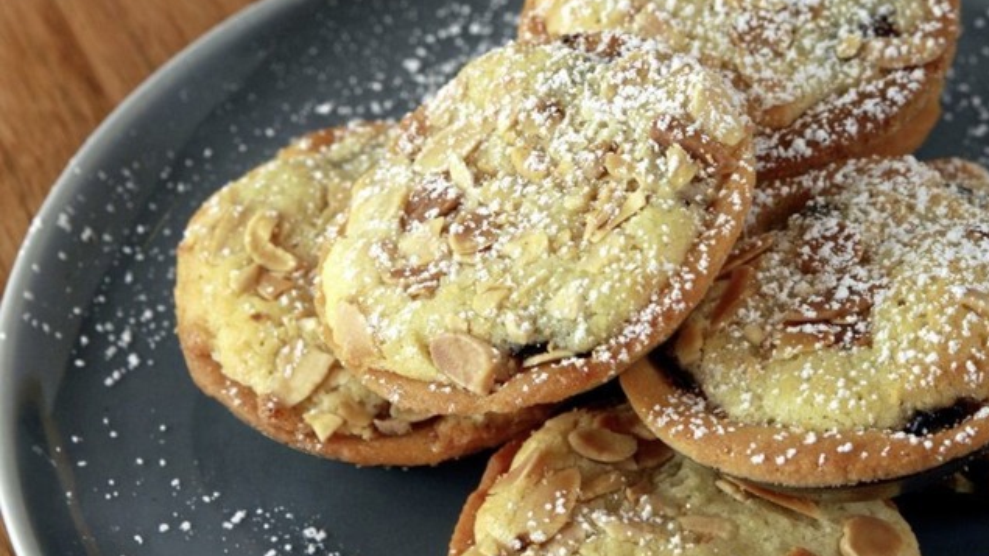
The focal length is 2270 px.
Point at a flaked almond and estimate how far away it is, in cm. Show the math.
Location: (469, 362)
Edge pixels: (430, 344), (510, 376)
Size in the image = sqrt((510 - 430)^2 + (376 - 344)^2) = 86 px
Real size: about 1.5 cm
Distance from the camera = focal length * real size / size in the image = 2270 * 1.5 / 86 = 39.6 cm
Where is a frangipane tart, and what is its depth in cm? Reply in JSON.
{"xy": [865, 330], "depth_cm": 39.9}
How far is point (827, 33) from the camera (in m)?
0.450
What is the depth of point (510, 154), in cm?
41.0
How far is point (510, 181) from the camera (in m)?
0.406
